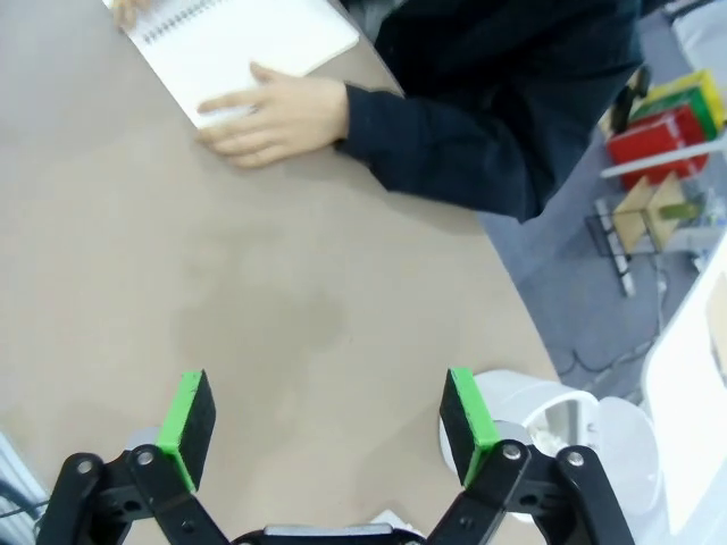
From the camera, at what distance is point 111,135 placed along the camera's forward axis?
347 mm

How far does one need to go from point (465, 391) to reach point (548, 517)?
0.046 m

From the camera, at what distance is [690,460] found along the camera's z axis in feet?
2.200

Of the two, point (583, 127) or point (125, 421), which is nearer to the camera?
point (125, 421)

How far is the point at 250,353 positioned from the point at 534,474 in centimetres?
34.1

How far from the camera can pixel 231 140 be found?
0.359 m

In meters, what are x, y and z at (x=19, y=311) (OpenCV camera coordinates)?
(-0.352, 0.030, 0.318)

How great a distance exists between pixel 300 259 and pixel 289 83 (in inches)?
6.82

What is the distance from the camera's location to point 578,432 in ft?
1.246

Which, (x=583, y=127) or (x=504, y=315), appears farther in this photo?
(x=504, y=315)

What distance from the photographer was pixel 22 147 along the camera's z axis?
0.313 meters

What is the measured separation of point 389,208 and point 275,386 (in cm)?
22.0

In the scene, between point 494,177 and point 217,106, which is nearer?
point 217,106

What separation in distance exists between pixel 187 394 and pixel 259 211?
301mm

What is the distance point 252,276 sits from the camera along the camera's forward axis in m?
0.394

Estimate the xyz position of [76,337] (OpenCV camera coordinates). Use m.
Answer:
(-0.285, 0.055, 0.339)

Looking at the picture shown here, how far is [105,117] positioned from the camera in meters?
0.343

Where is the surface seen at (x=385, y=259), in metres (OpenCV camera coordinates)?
(0.023, -0.024, 0.435)

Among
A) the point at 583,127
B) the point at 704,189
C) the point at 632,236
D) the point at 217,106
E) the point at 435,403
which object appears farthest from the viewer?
the point at 704,189

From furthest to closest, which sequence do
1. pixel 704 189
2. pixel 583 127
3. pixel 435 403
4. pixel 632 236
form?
pixel 704 189 > pixel 632 236 > pixel 435 403 > pixel 583 127

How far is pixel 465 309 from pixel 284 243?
216 mm

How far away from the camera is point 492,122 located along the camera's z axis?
1.307 ft

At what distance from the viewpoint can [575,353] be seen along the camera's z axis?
166.4 centimetres
